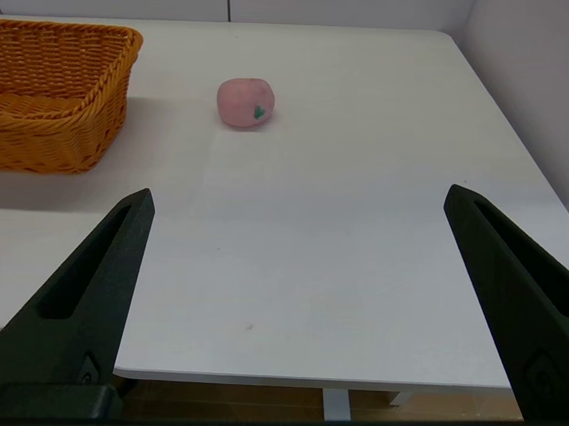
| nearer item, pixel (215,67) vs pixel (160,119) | Pixel (160,119). |
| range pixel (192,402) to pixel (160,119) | 0.58 m. |
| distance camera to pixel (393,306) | 0.28 m. |
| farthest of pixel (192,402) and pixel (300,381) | Pixel (192,402). |
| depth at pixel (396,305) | 0.28 m. |
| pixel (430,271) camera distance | 0.31 m. |
